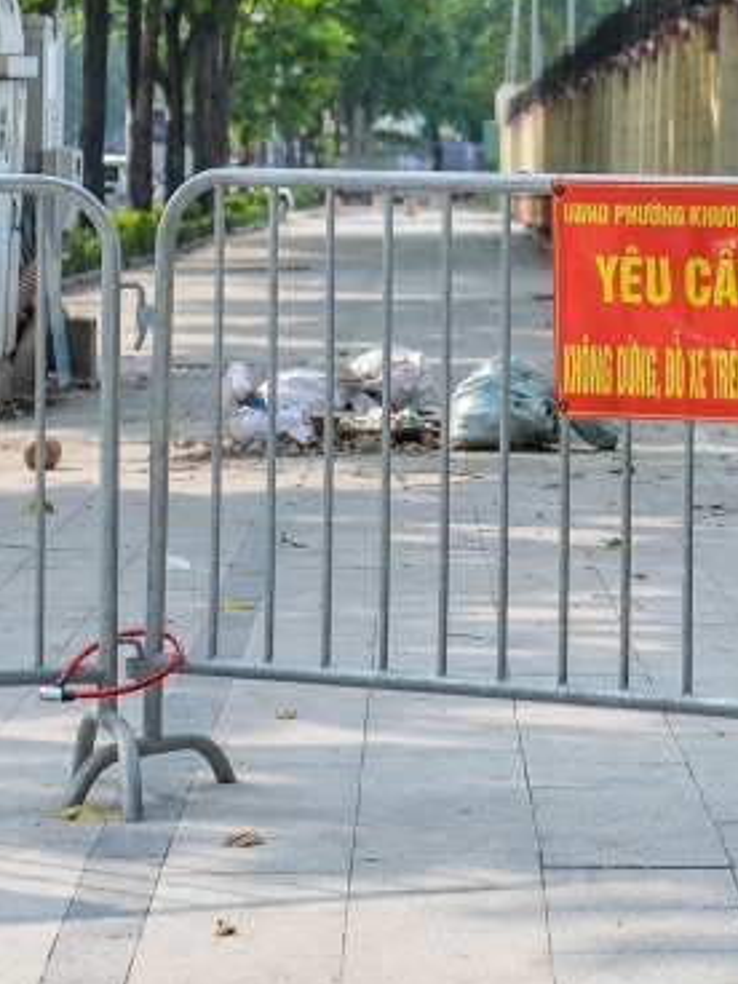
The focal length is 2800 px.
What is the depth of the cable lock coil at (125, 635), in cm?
628.5
